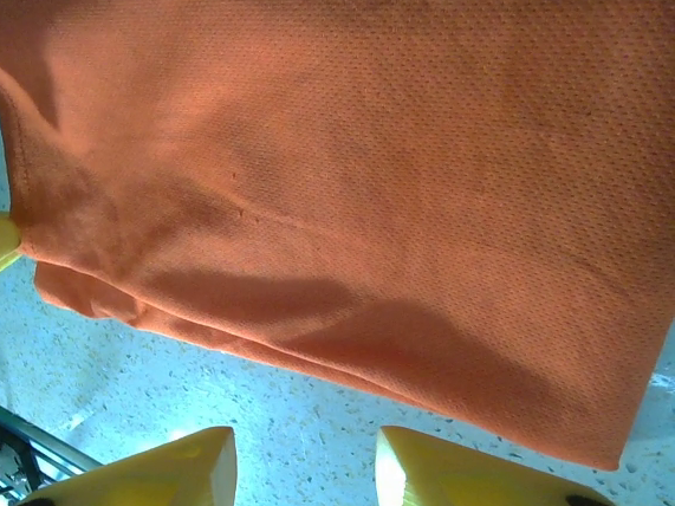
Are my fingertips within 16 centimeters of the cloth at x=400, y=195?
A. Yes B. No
A

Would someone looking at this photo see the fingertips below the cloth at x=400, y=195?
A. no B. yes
B

